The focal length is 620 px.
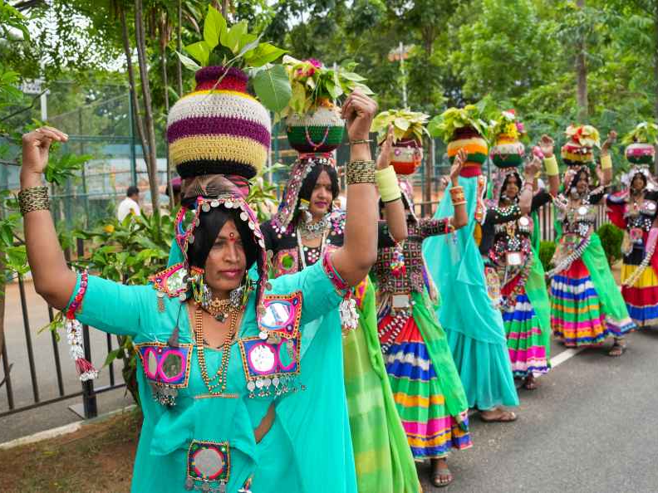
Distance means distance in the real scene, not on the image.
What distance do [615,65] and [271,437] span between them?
15205 millimetres

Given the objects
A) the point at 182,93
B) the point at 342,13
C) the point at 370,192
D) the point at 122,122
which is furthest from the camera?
the point at 122,122

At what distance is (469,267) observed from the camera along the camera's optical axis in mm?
4763

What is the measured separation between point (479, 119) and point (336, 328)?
9.67 ft

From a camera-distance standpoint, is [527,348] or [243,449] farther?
[527,348]

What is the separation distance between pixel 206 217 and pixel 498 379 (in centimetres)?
334

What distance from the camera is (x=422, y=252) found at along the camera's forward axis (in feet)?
13.5

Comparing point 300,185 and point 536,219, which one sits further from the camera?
point 536,219

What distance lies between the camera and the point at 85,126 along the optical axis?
13353mm

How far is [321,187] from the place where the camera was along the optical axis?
12.2 ft

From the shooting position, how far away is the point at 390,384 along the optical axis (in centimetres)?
408

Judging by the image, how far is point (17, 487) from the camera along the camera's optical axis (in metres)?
3.71

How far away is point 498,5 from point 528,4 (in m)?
0.96

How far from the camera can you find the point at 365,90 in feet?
8.05

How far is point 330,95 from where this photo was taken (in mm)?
3433

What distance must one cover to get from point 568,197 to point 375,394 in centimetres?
448

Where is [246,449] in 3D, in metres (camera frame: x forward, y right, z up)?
(2.17, -0.29, -0.71)

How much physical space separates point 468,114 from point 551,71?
48.3ft

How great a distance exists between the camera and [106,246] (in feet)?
12.2

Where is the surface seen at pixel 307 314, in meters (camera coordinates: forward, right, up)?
(2.26, -0.08, -0.25)

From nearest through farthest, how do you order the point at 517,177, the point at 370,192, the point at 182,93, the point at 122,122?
the point at 370,192
the point at 182,93
the point at 517,177
the point at 122,122

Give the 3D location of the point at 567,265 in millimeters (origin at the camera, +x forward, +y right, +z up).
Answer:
(6811, 2588, -203)
